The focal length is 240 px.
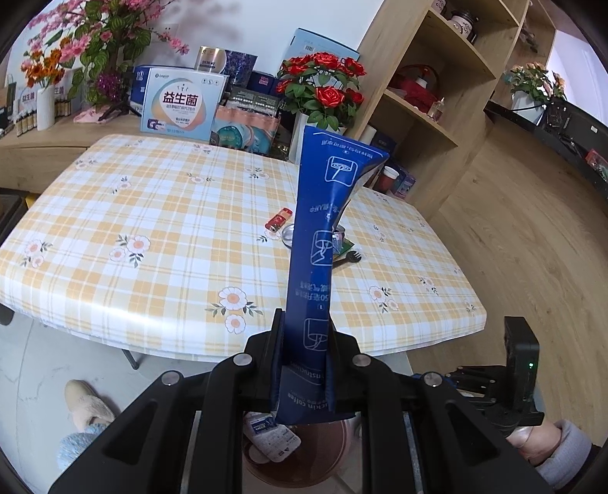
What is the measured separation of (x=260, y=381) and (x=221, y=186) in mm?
489

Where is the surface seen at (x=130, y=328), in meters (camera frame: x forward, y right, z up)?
(0.221, -0.213, -0.099)

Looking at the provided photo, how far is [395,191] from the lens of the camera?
100.2 cm

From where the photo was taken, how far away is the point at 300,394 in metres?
0.089

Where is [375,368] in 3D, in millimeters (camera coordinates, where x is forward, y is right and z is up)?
(70, 24, -41)

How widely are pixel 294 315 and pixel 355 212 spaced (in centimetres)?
57.7

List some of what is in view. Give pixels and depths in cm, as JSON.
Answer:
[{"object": "white packet", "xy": [271, 433], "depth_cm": 48.7}, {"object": "bin", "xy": [329, 457], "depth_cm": 39.1}, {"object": "dark blue coffee packet", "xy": [325, 213], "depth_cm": 9.7}]

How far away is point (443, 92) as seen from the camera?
31.20 inches

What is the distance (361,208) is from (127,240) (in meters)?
0.597

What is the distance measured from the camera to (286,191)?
0.577m

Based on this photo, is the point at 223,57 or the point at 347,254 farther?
the point at 223,57

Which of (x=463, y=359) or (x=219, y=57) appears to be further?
(x=463, y=359)

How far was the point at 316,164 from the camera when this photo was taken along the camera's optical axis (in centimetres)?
10.2

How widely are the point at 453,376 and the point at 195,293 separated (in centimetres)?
35.6

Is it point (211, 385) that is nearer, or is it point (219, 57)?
point (211, 385)

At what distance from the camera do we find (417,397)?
0.059 meters

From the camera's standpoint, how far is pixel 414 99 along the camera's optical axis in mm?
772

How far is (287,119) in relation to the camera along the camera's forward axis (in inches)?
33.27
